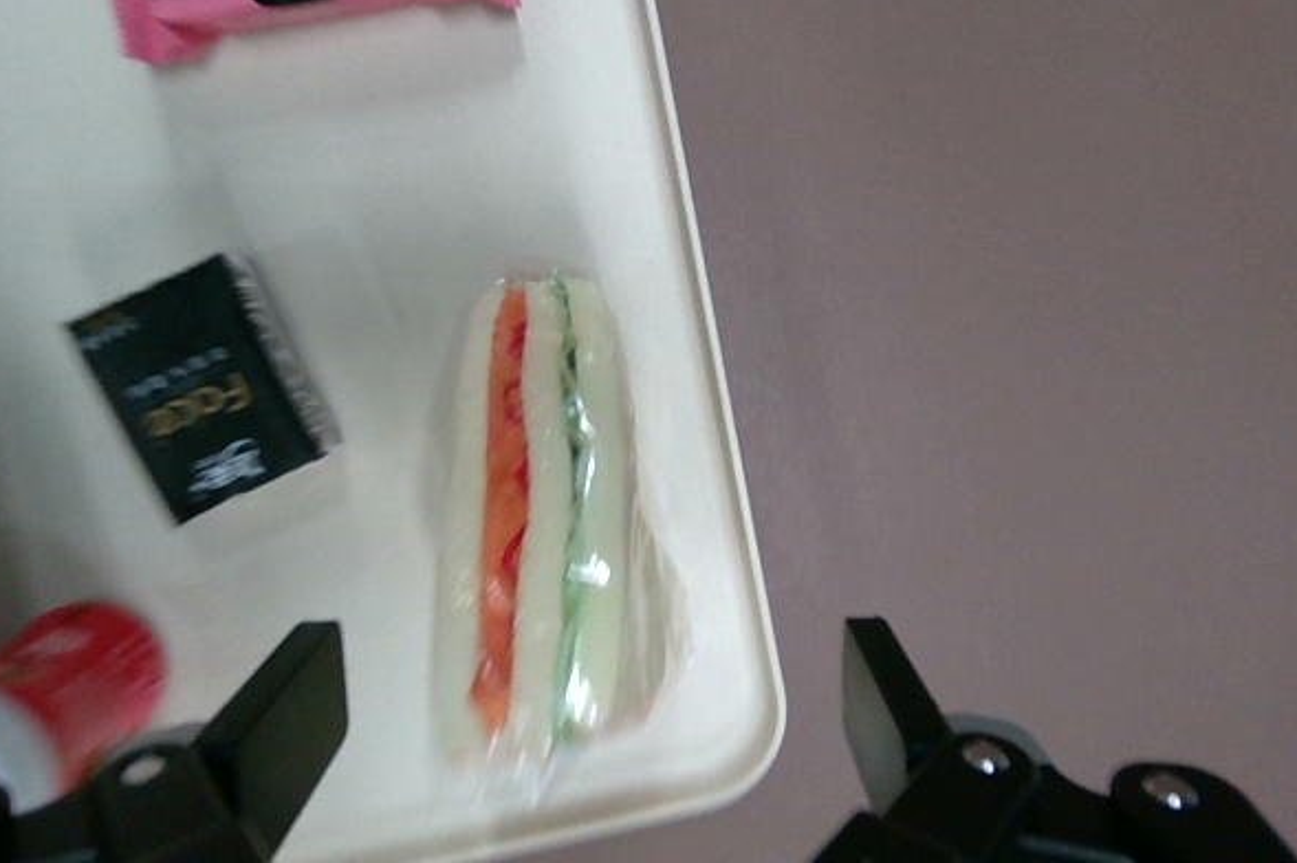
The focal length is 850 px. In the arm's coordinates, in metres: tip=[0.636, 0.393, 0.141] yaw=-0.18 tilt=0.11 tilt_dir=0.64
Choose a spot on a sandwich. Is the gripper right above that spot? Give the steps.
Sandwich: at (538, 522)
Spot straight below the gripper: (599, 502)
Gap right in the picture ~ -0.018 m
Gap up in the picture ~ -0.003 m
Picture right, in the arm's axes = (cos(yaw), sin(yaw)) = (cos(-0.18), sin(-0.18)) = (0.984, -0.179)
Picture up, in the arm's axes = (-sin(yaw), cos(yaw)) = (0.179, 0.984)
Move = gap right * picture right + gap up * picture up = -0.018 * (0.984, -0.179) + (-0.003) * (0.179, 0.984) = (-0.018, 0.000) m
New position = tip + move = (0.636, 0.393) + (-0.018, 0.000) = (0.618, 0.393) m
Distance to move = sqrt((-0.018)**2 + 0.000**2) = 0.018 m
Lined up (within 0.02 m)? 0.018 < 0.02, so yes
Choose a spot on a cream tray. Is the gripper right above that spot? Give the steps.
Cream tray: at (428, 137)
Spot straight below the gripper: (599, 502)
Gap right in the picture ~ -0.056 m
Gap up in the picture ~ 0.116 m
Picture right, in the arm's axes = (cos(yaw), sin(yaw)) = (cos(-0.18), sin(-0.18)) = (0.984, -0.179)
Picture up, in the arm's axes = (-sin(yaw), cos(yaw)) = (0.179, 0.984)
Move = gap right * picture right + gap up * picture up = -0.056 * (0.984, -0.179) + 0.116 * (0.179, 0.984) = (-0.034, 0.124) m
New position = tip + move = (0.636, 0.393) + (-0.034, 0.124) = (0.602, 0.517) m
Distance to move = sqrt((-0.034)**2 + 0.124**2) = 0.129 m
Lined up (within 0.02 m)? 0.129 >= 0.02, so no
